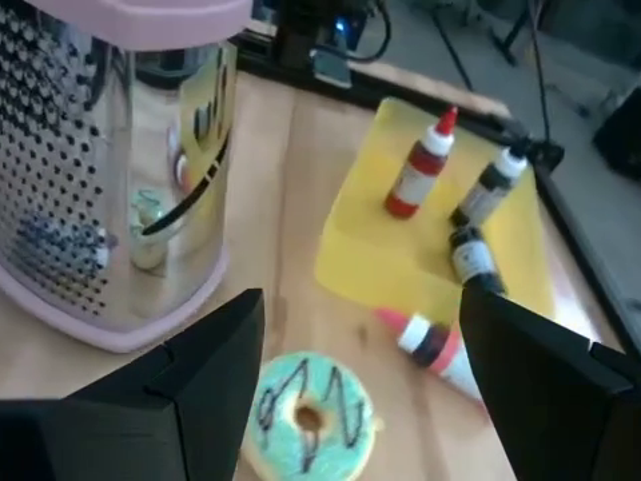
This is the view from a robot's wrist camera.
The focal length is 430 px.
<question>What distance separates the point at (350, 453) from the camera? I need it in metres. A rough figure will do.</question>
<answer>0.24 m</answer>
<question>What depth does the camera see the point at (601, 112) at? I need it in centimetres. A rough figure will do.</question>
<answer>395 cm</answer>
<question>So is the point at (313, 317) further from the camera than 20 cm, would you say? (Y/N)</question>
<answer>Y</answer>
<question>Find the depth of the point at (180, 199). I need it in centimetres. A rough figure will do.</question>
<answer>22 cm</answer>
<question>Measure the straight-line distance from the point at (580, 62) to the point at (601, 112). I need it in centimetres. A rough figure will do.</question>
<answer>116 cm</answer>
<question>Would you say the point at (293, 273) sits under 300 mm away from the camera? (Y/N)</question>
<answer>N</answer>
